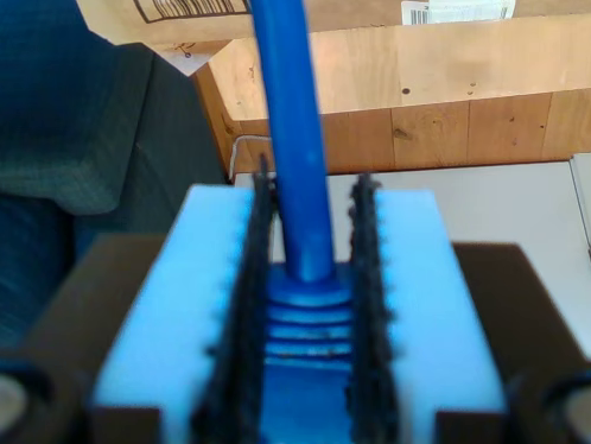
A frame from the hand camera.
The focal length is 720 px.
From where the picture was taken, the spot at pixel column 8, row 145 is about 1.07 meters away.
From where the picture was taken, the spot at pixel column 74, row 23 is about 1.22 meters away.
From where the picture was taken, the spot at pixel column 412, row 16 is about 0.50 meters away.
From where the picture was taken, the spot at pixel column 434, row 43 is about 0.64 meters away.
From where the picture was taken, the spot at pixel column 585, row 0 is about 0.47 meters away.
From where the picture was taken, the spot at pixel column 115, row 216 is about 1.20 meters away.
